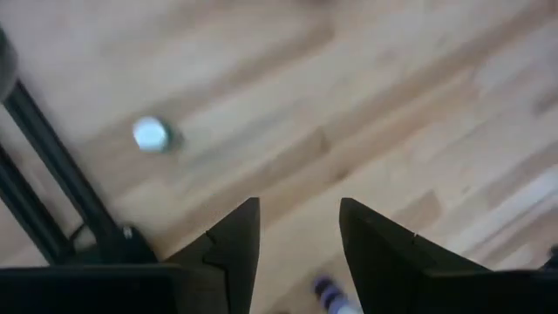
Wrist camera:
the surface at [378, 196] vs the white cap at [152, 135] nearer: The white cap at [152, 135]
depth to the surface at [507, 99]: 45.5 cm
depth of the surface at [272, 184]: 38.0 cm
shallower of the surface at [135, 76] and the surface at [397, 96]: The surface at [135, 76]
